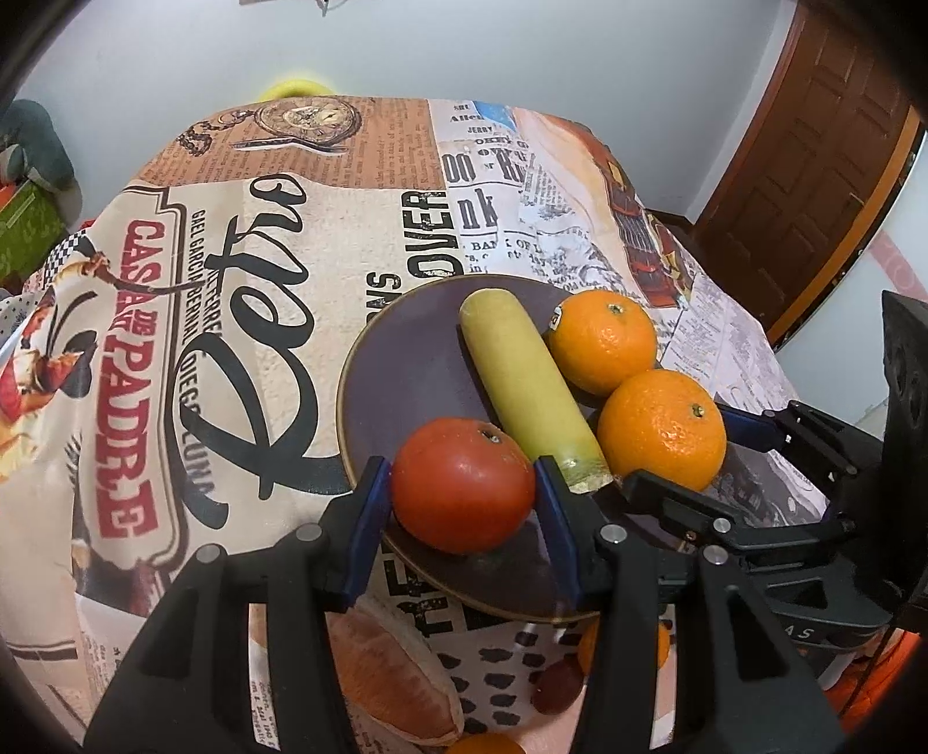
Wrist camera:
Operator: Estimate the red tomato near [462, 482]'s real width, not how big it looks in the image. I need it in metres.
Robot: Approximately 0.045 metres
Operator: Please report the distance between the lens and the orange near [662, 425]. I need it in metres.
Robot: Approximately 0.132 metres
